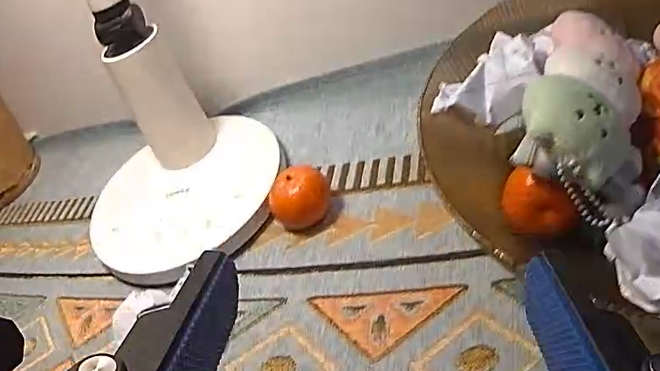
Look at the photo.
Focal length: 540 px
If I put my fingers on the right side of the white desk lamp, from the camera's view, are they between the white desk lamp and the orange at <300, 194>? Yes
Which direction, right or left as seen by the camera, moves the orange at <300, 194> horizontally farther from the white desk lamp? Right
